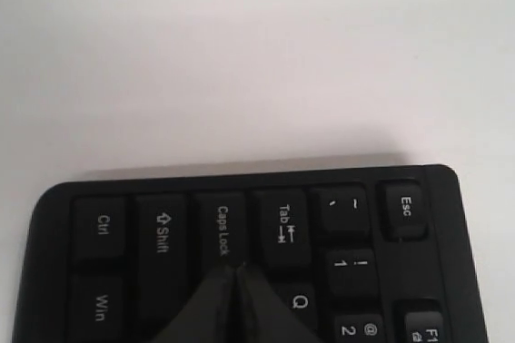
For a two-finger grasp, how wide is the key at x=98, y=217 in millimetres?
16
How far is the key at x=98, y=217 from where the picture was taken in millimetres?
138
